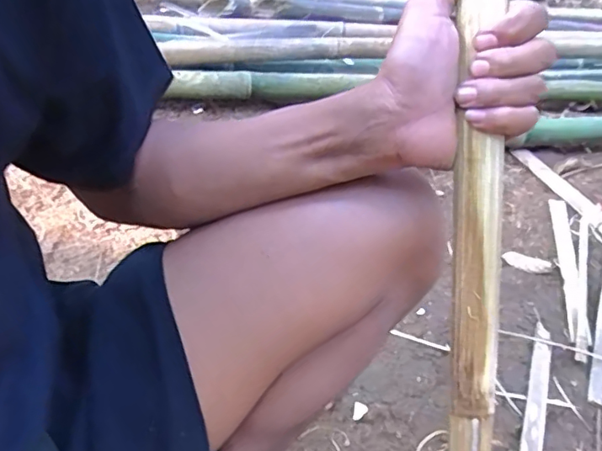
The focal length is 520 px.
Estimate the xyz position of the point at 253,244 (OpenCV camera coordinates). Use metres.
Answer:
(-0.032, 0.013, 0.358)

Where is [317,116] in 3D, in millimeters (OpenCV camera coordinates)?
(11, -69, 328)

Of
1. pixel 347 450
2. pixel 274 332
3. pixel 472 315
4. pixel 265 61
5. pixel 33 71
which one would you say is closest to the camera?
pixel 33 71

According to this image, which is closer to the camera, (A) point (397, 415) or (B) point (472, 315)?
(B) point (472, 315)

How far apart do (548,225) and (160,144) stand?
88.2cm

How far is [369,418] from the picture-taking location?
673 mm

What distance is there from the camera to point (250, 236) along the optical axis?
1.185 feet

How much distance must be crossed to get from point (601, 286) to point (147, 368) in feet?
2.691

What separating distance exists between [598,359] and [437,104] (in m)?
0.637

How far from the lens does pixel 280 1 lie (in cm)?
172.0

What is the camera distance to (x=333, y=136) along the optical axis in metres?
0.323

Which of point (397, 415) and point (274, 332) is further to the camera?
point (397, 415)

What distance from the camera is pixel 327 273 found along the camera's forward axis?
1.117 feet

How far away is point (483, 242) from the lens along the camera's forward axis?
313 mm

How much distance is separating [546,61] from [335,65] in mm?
1162

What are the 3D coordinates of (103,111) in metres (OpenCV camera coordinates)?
(-0.121, -0.071, 0.330)

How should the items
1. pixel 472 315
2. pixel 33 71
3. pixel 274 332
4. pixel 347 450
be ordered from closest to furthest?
pixel 33 71, pixel 472 315, pixel 274 332, pixel 347 450

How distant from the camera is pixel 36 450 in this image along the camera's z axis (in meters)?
0.332

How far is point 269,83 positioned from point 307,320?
1.031 m

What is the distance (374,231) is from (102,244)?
66.4 cm

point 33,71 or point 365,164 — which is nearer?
point 33,71

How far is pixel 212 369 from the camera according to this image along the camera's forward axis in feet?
1.176

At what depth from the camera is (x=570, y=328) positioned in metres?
0.798
